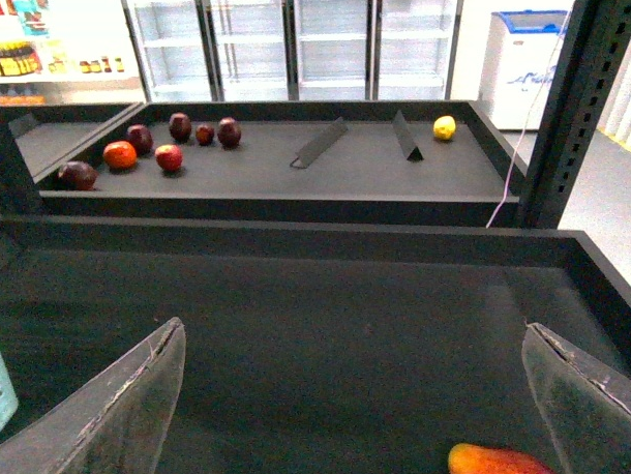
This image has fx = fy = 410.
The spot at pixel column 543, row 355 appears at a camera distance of 9.2 centimetres.
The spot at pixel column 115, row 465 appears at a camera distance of 7.0 centimetres.
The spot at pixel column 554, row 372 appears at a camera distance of 8.7 centimetres.
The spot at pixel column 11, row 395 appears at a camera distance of 52.3 centimetres.
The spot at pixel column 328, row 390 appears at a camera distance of 55.5 centimetres.
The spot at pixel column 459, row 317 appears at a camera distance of 66.2 centimetres.
